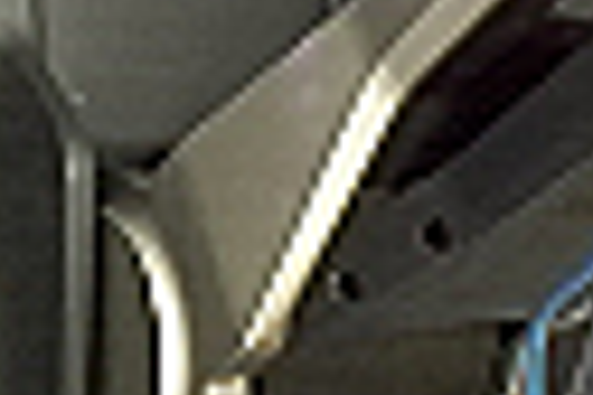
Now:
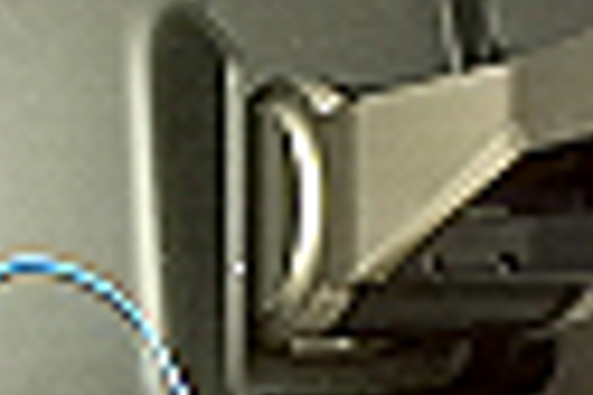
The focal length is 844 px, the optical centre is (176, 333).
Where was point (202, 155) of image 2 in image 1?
[32, 272]
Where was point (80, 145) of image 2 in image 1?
out of view
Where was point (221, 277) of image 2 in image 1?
out of view
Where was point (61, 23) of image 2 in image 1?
out of view
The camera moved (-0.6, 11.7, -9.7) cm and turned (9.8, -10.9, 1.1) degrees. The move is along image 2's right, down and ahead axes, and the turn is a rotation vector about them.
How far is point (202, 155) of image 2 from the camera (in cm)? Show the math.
Same point in image 1: (32, 272)
Lens distortion: small
With the camera's turn undone = (32, 272) rotated by (-9.8, 10.9, -1.1) degrees = (194, 418)
Disparity in y = 418 − 155 = 263 px
Pixels from centre = 418 − 333 = 85 px
Depth = (focal length × move down − pixels from centre × move ahead) / disparity = (844 × 11.7 − 85 × (-9.7)) / 263 = (9874.8 − (-824.5)) / 263 = 10699.3 / 263 = 40.7 cm
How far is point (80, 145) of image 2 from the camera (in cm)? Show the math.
Same point in image 1: out of view, so can't triangulate
Estimated depth ≈ 41.1 cm
